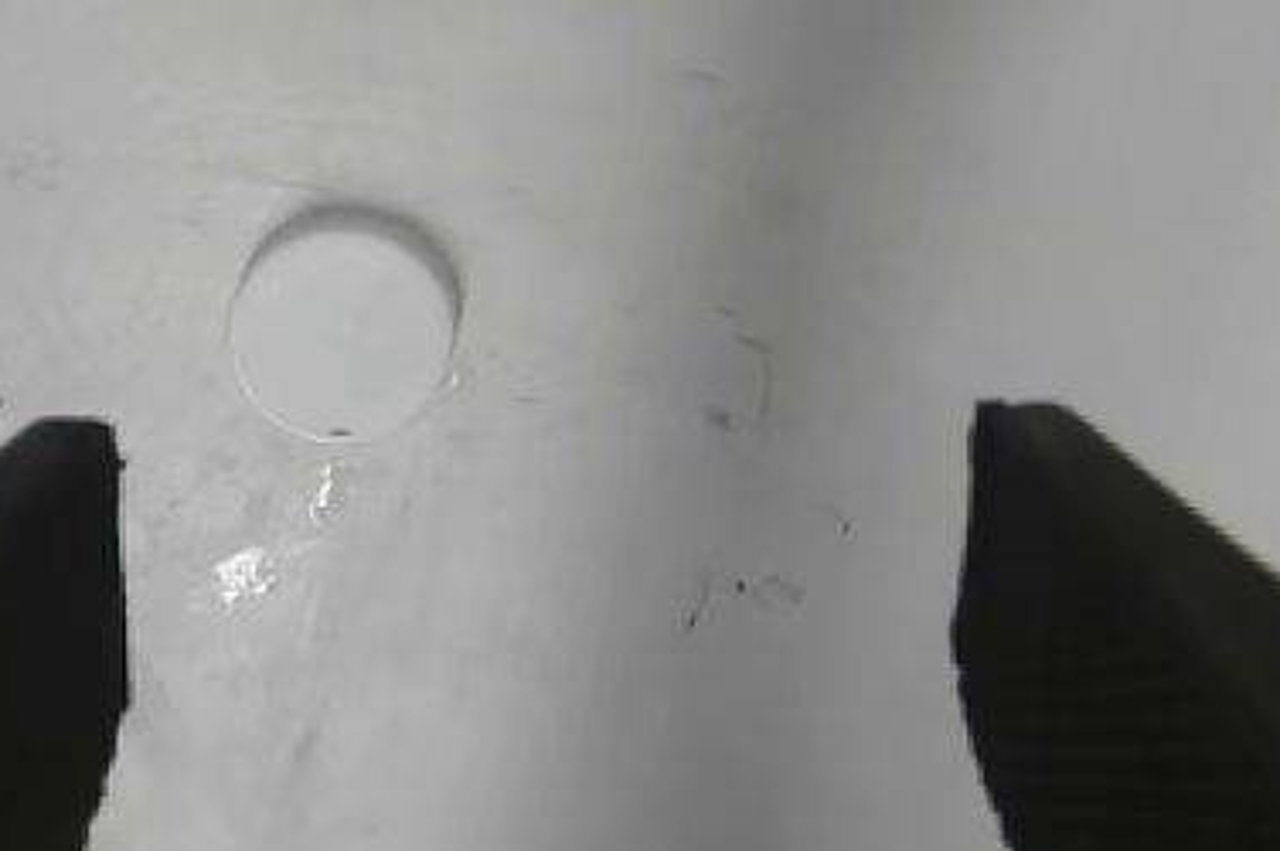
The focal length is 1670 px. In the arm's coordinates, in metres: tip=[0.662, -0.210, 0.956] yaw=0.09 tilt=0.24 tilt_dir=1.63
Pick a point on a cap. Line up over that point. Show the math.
Cap: at (348, 328)
Where the gripper would land: (528, 140)
Error right in the picture ≈ -0.032 m
Error up in the picture ≈ -0.033 m
Picture right, in the arm's axes = (cos(yaw), sin(yaw)) = (cos(0.09), sin(0.09)) = (0.996, 0.090)
Picture up, in the arm's axes = (-sin(yaw), cos(yaw)) = (-0.090, 0.996)
Move = error right · picture right + error up · picture up = -0.032 · (0.996, 0.090) + (-0.033) · (-0.090, 0.996) = (-0.029, -0.036) m
Goal = tip + move = (0.662, -0.210) + (-0.029, -0.036) = (0.633, -0.246) m
Distance to move = √((-0.029)² + (-0.036)²) = 0.046 m
Lined up to begin with (within 0.02 m)? 0.046 ≥ 0.02, so no
